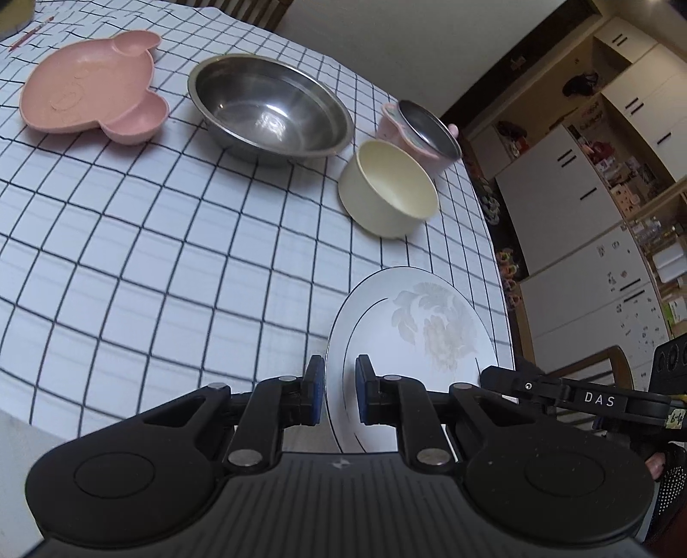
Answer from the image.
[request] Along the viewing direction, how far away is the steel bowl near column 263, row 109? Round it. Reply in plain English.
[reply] The depth is 0.35 m.
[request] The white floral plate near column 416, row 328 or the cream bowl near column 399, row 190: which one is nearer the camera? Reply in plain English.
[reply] That's the white floral plate.
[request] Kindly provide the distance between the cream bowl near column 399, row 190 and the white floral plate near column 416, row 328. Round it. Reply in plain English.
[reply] Straight line: 0.25 m.
